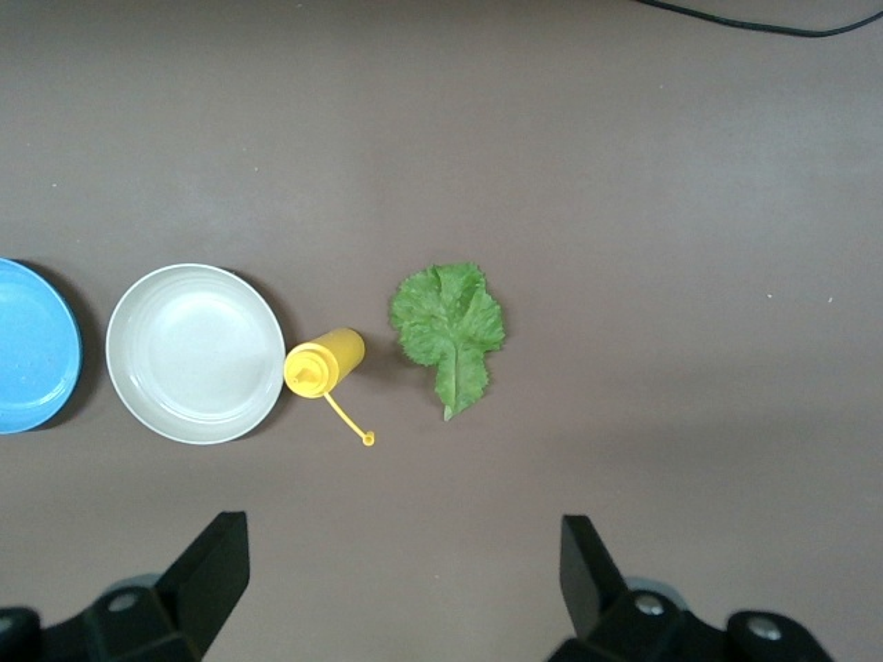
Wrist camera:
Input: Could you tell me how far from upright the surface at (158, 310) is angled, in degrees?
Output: 75
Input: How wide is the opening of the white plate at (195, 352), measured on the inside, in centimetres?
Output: 18.5
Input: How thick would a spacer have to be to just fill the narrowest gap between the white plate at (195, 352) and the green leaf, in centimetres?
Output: 11.9
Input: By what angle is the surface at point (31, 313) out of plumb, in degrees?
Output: 87
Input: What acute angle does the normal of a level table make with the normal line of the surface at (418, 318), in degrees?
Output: 12
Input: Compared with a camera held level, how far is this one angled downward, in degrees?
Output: 83
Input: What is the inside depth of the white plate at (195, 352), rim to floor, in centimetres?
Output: 1.9
